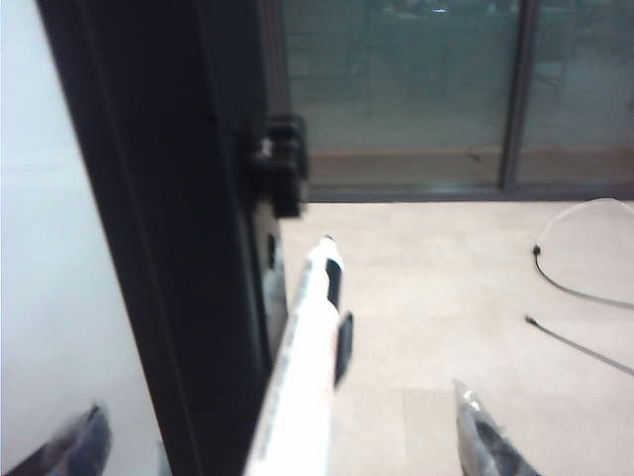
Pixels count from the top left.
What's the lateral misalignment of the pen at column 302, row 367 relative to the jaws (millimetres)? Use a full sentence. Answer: The side-to-side move that centers the gripper on the pen at column 302, row 367 is 4 mm right.
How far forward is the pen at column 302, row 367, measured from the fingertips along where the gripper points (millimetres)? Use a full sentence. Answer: The axial distance from the jaws to the pen at column 302, row 367 is 11 mm.
